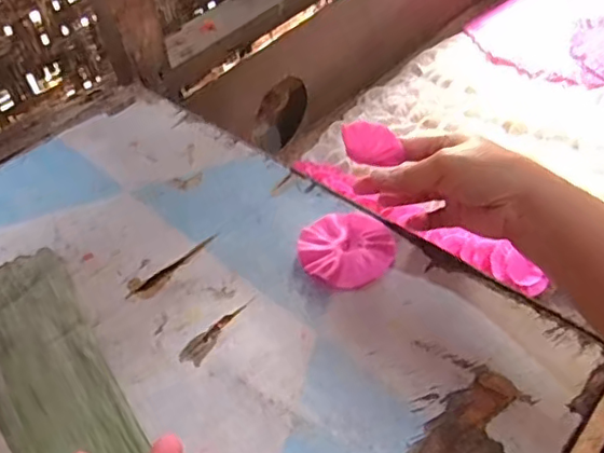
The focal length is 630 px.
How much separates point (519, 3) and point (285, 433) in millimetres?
977

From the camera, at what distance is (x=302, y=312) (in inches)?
18.41

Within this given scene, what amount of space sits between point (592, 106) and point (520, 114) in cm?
10.2

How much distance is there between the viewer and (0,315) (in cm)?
47.1

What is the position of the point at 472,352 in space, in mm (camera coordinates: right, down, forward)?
(117, 86, 438)

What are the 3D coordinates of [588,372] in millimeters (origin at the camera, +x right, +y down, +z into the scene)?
(188, 96, 424)

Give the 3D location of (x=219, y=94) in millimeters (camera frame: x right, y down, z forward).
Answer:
(-110, -176, 841)

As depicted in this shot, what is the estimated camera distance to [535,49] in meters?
1.019

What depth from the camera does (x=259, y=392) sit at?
0.426 m

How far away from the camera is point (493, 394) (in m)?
0.416

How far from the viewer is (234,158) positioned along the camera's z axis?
0.581m

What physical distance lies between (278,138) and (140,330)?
0.595 m

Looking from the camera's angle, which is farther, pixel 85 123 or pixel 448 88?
pixel 448 88

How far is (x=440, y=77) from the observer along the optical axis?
3.282 feet

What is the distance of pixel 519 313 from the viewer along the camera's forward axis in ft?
1.504

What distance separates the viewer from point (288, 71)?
36.14 inches

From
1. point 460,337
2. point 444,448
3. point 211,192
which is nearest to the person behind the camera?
point 444,448

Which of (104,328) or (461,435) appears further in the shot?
(104,328)

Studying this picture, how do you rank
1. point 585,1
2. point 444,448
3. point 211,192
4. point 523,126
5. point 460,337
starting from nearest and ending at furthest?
point 444,448 → point 460,337 → point 211,192 → point 523,126 → point 585,1

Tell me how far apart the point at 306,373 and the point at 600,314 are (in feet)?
0.618

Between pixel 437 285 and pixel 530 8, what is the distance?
2.698 ft

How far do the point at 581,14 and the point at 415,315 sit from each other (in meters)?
0.851

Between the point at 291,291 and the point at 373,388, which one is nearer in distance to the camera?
the point at 373,388
